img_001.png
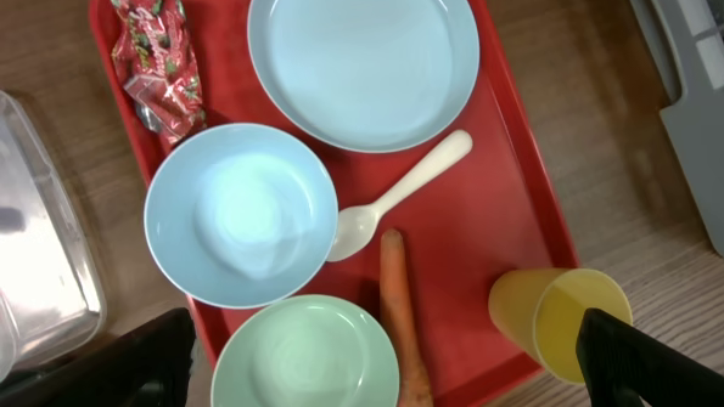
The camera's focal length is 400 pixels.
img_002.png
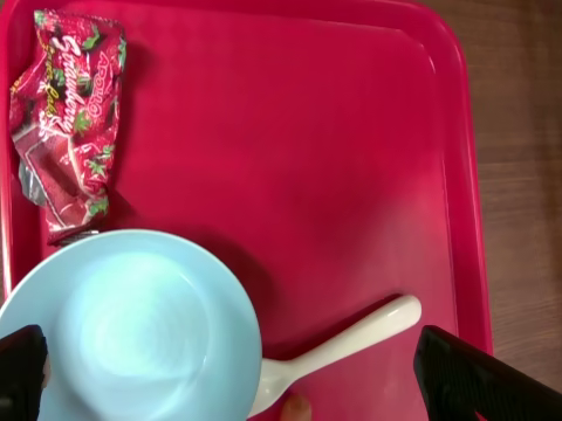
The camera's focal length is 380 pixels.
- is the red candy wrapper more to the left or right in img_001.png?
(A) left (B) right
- A
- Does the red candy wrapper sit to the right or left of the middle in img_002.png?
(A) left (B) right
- A
